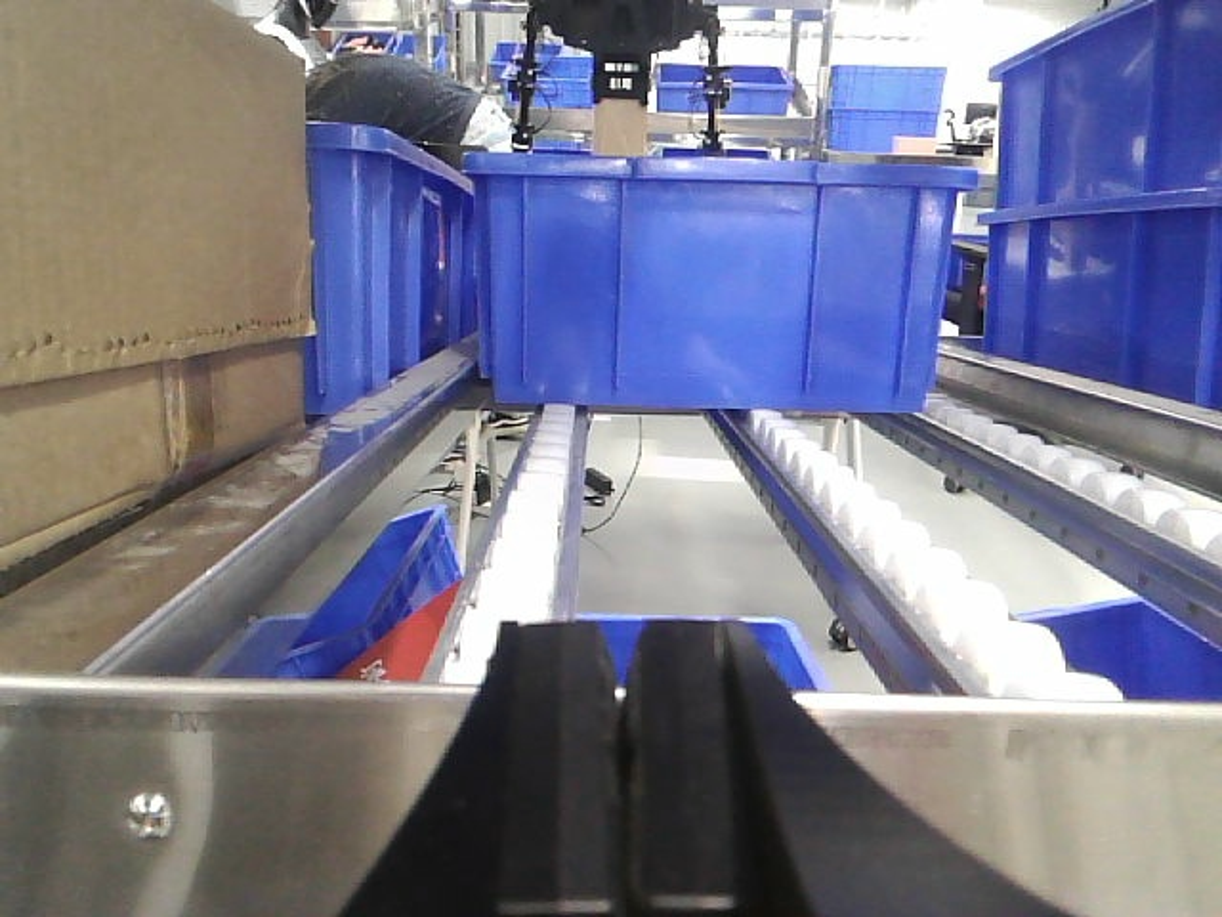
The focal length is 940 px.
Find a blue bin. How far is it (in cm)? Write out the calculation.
Pixel: (676, 285)
Edges: (479, 278), (945, 289)
Size in the image = √((945 - 479)² + (289 - 278)²) = 466 px
True size ≈ 33.2 cm
Distance = focal length · true size / size in the image = 940 · 33.2 / 466 = 67.0 cm
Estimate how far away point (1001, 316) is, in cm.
98.8
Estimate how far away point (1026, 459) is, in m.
0.564
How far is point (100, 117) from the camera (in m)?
0.304
